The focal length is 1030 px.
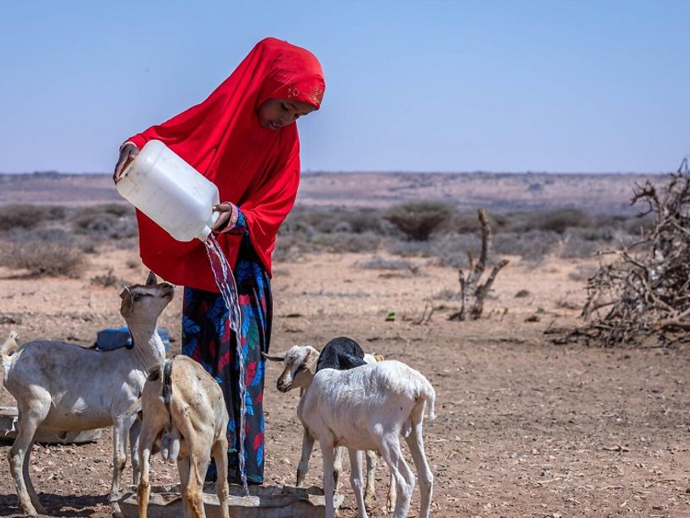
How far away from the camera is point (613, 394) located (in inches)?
365

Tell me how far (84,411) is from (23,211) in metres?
41.4

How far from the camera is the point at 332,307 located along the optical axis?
15530 millimetres

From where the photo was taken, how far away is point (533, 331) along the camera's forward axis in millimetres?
12751

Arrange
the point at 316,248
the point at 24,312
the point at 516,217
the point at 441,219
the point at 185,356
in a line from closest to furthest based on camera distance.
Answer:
the point at 185,356 < the point at 24,312 < the point at 316,248 < the point at 441,219 < the point at 516,217

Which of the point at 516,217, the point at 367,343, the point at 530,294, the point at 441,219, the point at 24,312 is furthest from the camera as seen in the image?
the point at 516,217

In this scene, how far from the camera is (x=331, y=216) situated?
170 ft

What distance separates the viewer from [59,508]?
557 centimetres

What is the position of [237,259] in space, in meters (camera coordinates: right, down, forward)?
(-0.54, 0.00, 5.17)

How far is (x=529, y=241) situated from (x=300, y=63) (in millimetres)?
29520

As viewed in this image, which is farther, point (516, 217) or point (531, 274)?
point (516, 217)

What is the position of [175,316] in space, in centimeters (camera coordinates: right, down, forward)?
(-225, 76, 1371)

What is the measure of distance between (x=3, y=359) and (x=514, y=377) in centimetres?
563

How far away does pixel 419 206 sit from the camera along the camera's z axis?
41450 millimetres

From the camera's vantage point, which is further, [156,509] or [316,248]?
[316,248]

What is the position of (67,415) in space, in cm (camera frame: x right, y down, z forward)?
(-146, 82, 543)

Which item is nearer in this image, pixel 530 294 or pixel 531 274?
pixel 530 294

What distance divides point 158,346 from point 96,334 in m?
6.44

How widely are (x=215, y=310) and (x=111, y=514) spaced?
127 cm

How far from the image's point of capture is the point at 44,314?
13.6 meters

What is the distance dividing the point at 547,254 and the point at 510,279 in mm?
8746

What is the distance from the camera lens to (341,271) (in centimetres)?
2274

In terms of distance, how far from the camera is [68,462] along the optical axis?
6566mm
